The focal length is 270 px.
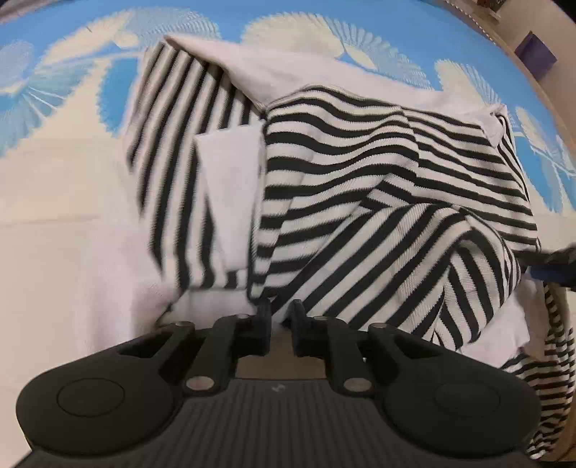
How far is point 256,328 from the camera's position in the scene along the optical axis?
105mm

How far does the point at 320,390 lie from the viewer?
0.06 meters

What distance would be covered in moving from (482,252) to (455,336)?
5.9 centimetres

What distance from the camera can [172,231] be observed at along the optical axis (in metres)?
0.17

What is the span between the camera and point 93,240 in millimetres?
163

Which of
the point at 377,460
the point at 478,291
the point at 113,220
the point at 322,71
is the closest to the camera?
the point at 377,460

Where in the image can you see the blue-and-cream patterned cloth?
[54, 151]

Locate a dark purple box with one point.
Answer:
[536,54]

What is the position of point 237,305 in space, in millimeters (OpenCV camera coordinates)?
(-27, 38, 159)

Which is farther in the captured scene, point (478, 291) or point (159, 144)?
point (159, 144)

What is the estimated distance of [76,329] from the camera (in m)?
0.14

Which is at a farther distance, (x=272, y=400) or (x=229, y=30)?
(x=229, y=30)

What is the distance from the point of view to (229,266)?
0.536ft

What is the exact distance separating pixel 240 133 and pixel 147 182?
81 mm

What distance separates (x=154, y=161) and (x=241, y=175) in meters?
0.07

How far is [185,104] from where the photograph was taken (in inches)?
7.70

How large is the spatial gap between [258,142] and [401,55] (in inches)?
13.47

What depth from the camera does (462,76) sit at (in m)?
0.36

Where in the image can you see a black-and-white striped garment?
(360, 187)

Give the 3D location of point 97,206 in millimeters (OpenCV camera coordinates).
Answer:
(-144, -28, 171)
